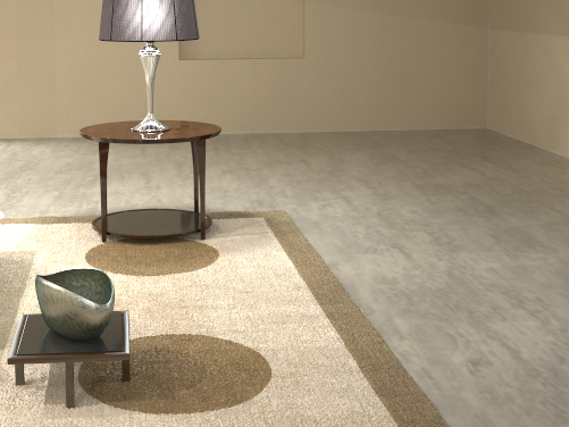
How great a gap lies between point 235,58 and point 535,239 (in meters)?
3.94

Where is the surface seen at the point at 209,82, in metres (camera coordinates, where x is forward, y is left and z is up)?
(8.07, 0.60, 1.06)

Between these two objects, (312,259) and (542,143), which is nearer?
(312,259)

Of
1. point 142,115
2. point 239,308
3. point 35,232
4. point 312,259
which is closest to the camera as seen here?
point 239,308

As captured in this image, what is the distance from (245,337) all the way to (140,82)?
491cm

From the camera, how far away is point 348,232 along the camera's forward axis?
492cm

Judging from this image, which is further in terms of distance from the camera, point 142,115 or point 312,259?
point 142,115

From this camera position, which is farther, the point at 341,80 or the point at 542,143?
the point at 341,80

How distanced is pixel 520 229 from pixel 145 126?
6.14 feet

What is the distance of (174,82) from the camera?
8.02 m

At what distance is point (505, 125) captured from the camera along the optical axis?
8.14 metres

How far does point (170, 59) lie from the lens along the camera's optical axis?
7979mm

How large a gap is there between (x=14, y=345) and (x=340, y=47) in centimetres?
573

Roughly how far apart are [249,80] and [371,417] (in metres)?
5.58

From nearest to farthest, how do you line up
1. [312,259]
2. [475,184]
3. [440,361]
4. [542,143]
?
[440,361] → [312,259] → [475,184] → [542,143]

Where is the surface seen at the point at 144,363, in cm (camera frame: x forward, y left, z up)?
(317, 43, -46)

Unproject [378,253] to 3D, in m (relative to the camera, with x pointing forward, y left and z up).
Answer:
(4.53, -0.41, -0.17)

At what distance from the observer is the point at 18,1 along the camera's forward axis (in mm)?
7682

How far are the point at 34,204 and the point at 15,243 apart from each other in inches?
36.4

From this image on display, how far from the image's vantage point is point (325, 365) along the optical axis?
318 centimetres

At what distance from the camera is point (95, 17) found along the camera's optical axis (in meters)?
7.81

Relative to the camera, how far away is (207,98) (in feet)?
26.6

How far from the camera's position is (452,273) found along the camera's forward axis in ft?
13.9
